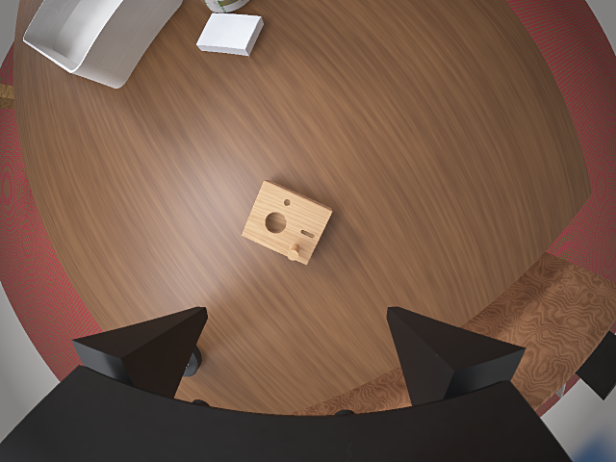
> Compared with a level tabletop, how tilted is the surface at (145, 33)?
90 degrees
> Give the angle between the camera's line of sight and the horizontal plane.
78 degrees
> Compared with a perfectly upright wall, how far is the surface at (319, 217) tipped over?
90 degrees
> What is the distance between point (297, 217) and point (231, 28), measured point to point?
24.2 cm
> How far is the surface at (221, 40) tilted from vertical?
88 degrees
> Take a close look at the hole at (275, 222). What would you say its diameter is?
2.2 cm
